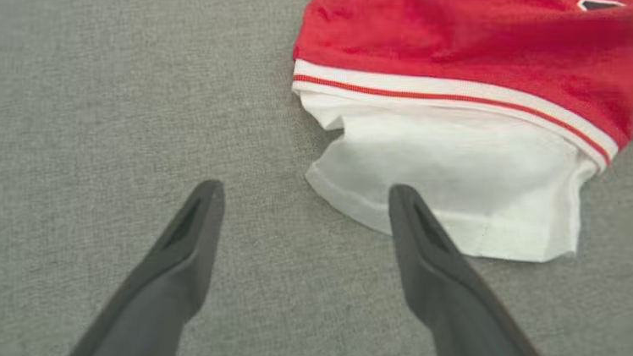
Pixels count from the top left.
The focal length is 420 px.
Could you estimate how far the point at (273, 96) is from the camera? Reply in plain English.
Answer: The point at (273, 96) is at a depth of 0.206 m.
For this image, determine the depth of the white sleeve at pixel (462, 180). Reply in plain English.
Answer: The white sleeve at pixel (462, 180) is at a depth of 0.172 m.
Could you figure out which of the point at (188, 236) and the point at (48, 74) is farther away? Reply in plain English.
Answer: Seen from the camera, of the point at (188, 236) and the point at (48, 74) the further one is the point at (48, 74).
